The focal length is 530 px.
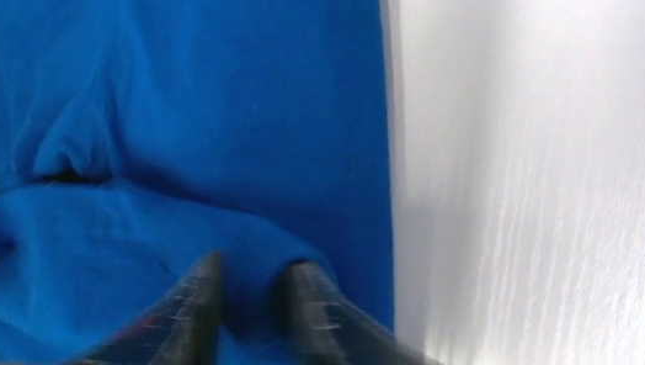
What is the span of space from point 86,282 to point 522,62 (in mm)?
171

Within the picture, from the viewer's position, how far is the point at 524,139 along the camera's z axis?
0.539 ft

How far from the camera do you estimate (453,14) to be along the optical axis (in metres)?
0.171

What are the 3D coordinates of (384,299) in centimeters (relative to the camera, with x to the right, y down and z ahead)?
(2.0, 3.8, 17.5)

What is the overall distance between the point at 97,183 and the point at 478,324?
15.3cm

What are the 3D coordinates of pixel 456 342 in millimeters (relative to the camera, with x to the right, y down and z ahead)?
(42, 51, 174)

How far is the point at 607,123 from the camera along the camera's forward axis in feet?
0.512

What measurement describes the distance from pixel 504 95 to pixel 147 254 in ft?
0.433

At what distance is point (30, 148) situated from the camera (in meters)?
0.228

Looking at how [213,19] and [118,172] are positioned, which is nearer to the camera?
[213,19]

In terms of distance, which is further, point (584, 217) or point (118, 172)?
point (118, 172)

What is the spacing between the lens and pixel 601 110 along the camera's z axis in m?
0.157

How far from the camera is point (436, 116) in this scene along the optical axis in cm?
17.4

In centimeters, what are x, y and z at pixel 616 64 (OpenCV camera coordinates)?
(8.0, -3.2, 15.5)

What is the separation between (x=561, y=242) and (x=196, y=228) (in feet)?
0.371

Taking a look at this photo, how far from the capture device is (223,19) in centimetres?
18.0

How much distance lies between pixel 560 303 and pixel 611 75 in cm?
6.6

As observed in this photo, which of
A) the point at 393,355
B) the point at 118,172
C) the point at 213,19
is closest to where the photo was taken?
the point at 393,355

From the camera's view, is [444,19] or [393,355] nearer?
[393,355]

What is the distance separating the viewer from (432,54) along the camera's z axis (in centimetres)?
17.4

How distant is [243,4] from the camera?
178 mm

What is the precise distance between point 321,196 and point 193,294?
0.253 feet

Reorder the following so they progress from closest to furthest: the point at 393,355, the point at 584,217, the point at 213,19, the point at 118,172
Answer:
the point at 393,355
the point at 584,217
the point at 213,19
the point at 118,172
